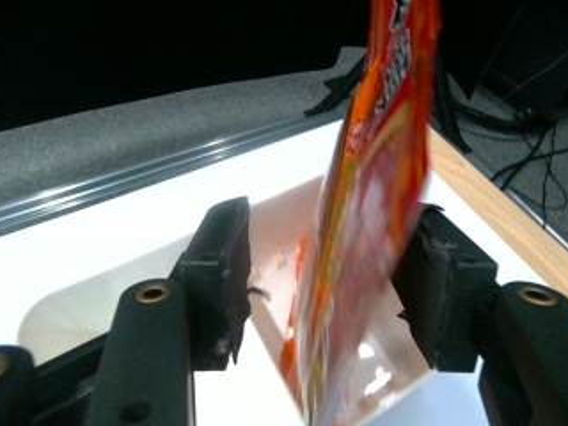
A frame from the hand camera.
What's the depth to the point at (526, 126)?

1.43 m

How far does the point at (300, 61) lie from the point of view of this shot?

1.33 m

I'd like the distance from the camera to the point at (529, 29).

1.21 m

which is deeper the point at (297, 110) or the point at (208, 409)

the point at (297, 110)

